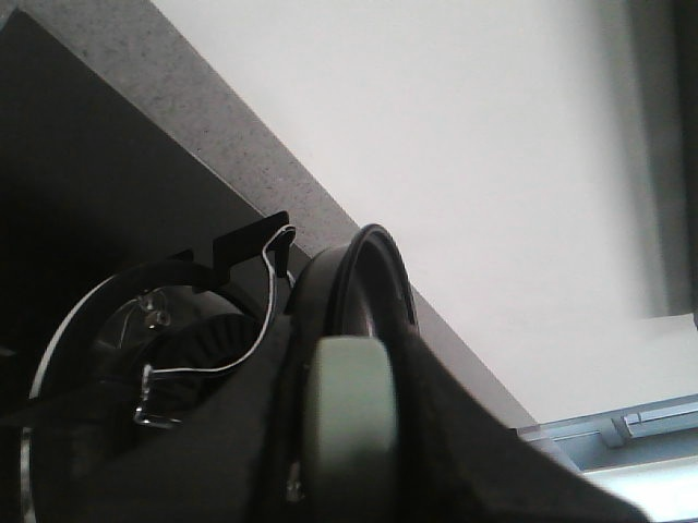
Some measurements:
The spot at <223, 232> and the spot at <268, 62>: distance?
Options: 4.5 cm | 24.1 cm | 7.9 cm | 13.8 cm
13.8 cm
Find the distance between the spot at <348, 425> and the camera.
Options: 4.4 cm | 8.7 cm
8.7 cm
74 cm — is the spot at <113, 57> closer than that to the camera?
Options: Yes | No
Yes
